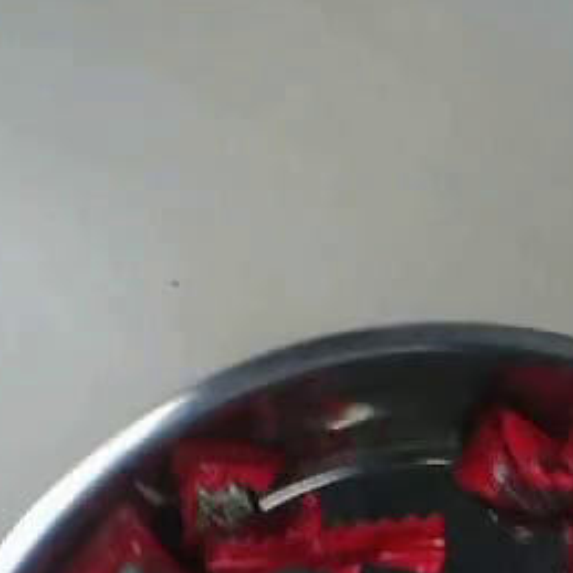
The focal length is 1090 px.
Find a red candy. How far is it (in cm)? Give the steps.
Position in the image: (529, 474)
Opposite edges: (529, 517), (544, 434)
Apparent size = √((544 - 529)² + (517 - 434)²) = 84 px
Real size ≈ 2.1 cm
Depth = focal length × real size / apparent size = 1090 × 2.1 / 84 = 27.2 cm
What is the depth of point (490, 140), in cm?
33.2
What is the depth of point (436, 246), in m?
0.317
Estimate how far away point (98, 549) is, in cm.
25.5
